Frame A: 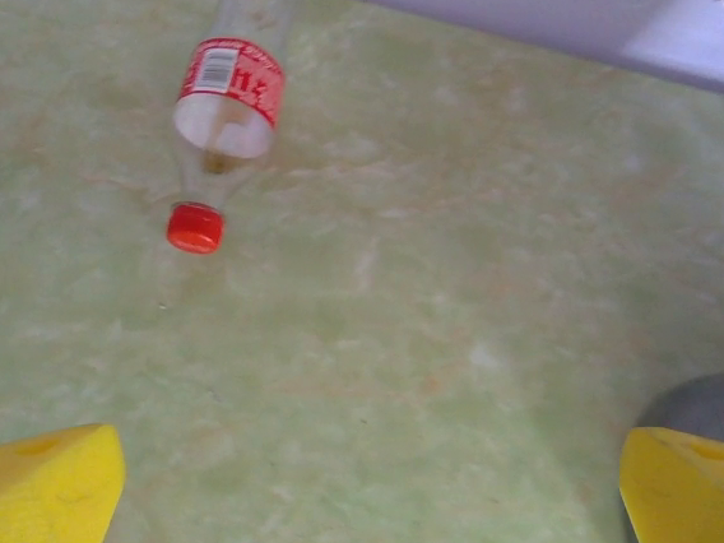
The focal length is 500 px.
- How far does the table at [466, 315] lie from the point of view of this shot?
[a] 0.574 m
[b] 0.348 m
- b
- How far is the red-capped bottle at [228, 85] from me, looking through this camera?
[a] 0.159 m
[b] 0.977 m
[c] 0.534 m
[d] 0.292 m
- d
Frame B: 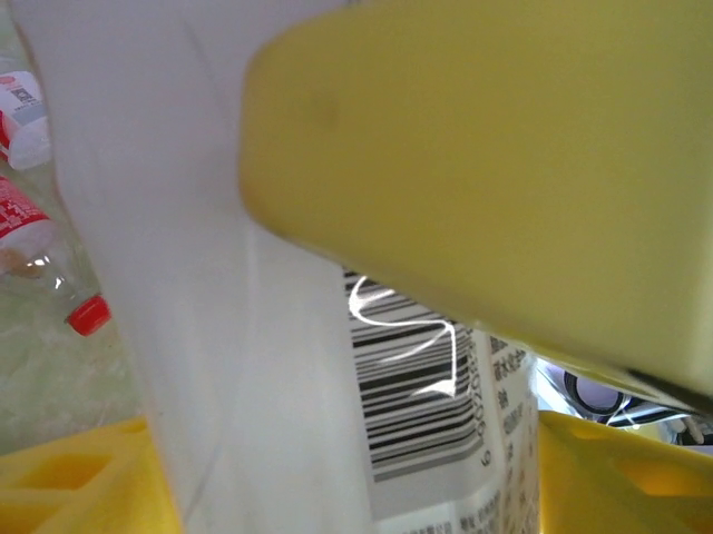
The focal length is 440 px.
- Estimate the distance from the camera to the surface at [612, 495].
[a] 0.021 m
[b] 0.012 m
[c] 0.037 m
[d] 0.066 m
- d
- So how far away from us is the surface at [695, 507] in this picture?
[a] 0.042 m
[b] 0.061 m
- b
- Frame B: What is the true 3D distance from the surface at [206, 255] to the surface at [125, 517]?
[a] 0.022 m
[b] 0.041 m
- b
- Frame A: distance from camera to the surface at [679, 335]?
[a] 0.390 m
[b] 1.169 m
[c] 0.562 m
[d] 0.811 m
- a
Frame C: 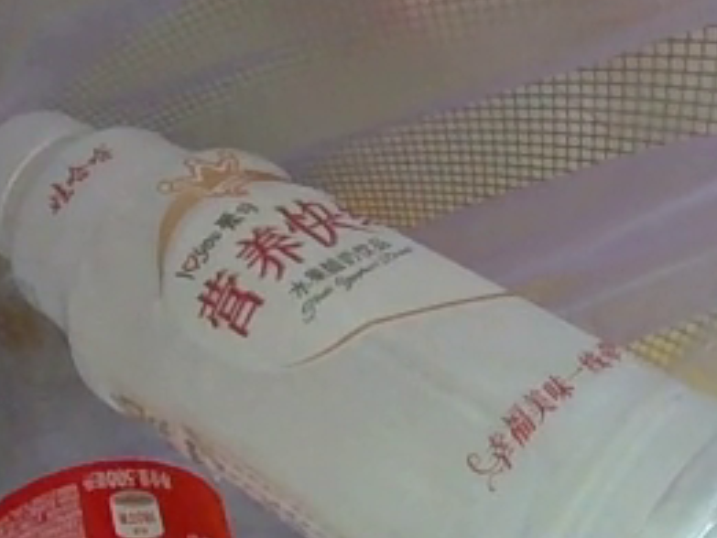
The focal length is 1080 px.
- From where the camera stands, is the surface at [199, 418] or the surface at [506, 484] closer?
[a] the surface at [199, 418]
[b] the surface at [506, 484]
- b
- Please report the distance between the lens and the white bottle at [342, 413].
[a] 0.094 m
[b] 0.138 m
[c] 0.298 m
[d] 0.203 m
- d
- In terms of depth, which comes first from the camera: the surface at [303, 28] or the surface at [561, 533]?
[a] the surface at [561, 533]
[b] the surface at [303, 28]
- a
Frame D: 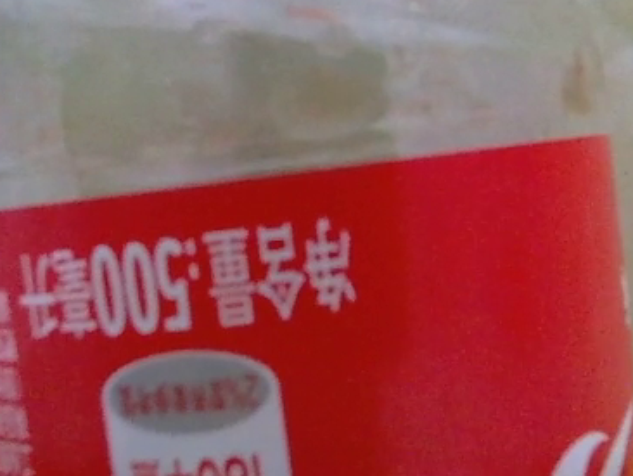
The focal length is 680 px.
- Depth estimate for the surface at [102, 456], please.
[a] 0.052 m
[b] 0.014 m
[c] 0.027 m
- a
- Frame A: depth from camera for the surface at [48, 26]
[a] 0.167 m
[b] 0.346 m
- b
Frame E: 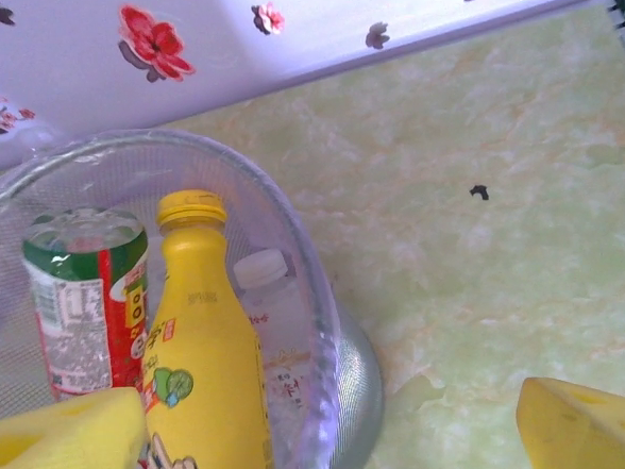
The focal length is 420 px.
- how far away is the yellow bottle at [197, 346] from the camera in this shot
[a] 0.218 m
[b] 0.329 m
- a
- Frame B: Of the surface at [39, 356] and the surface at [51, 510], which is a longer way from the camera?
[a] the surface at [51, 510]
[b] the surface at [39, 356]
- b
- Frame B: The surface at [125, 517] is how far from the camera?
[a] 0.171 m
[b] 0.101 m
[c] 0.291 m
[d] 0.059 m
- d
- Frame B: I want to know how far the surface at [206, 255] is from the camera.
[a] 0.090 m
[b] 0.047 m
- b
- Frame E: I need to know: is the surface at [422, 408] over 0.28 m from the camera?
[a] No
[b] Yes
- b
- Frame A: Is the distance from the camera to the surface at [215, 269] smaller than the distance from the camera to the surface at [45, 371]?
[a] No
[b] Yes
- a
